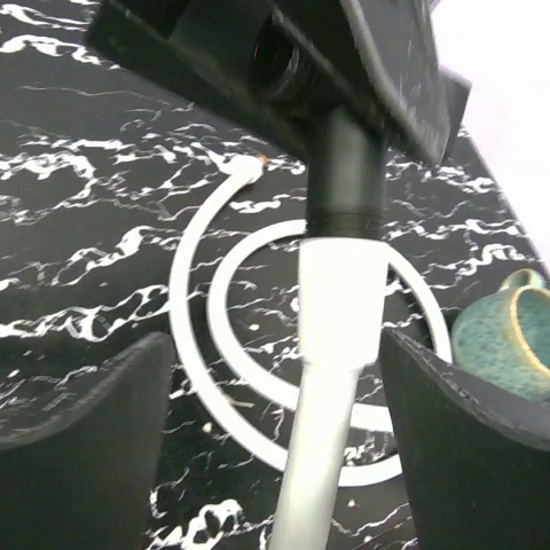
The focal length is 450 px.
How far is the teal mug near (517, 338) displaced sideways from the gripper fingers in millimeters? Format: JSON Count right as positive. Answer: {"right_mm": 205}
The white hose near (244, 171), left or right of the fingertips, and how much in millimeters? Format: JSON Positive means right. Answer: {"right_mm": -29}
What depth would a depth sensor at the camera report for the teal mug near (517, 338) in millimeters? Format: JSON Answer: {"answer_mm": 379}
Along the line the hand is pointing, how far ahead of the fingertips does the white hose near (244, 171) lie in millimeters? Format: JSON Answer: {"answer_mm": 275}
